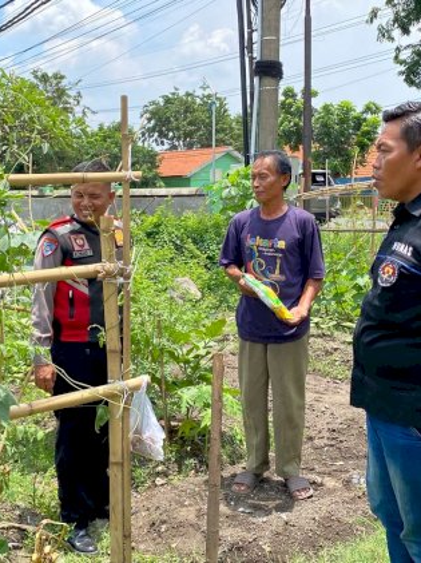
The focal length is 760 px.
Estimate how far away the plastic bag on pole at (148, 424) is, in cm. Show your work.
Endpoints: (145, 384), (145, 458)
Real size ≈ 26.1 cm
Size in the image = 458 - 384 = 74 px
Distance from the camera = focal length × real size / size in the image = 760 × 26.1 / 74 = 268.1 cm
